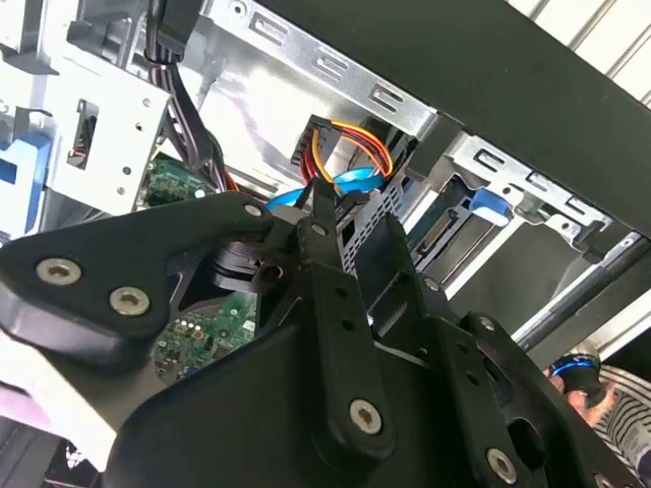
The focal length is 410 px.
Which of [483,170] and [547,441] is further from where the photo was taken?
[483,170]

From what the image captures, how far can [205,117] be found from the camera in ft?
1.02

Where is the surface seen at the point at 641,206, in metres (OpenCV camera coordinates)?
(0.125, -0.014, 0.156)

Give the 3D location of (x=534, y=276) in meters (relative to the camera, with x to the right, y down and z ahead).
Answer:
(0.118, 0.019, 0.225)

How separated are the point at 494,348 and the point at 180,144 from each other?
189mm

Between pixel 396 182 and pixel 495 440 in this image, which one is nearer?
pixel 495 440

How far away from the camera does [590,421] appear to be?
45.2 cm

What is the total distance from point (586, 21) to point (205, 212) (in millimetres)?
318

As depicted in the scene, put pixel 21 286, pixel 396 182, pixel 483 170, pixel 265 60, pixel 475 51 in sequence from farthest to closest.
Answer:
pixel 265 60 > pixel 396 182 > pixel 483 170 > pixel 475 51 > pixel 21 286

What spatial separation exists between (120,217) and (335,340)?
0.166 feet

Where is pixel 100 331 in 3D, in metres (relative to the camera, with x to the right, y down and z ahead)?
(-0.034, 0.014, 0.061)

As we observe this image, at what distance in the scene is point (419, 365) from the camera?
0.09 metres

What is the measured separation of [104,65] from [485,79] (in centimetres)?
12.9

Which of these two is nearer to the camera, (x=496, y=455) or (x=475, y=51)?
(x=496, y=455)

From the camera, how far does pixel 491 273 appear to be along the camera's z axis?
10.70 inches

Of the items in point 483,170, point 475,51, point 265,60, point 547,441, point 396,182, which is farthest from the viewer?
point 265,60

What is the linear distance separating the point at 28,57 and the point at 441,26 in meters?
0.14

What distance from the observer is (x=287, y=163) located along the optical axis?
1.093 ft

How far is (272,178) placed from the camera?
341mm

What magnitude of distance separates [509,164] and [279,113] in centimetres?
20.1

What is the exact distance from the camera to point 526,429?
3.65 inches

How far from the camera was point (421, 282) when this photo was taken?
123mm

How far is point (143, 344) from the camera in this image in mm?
65
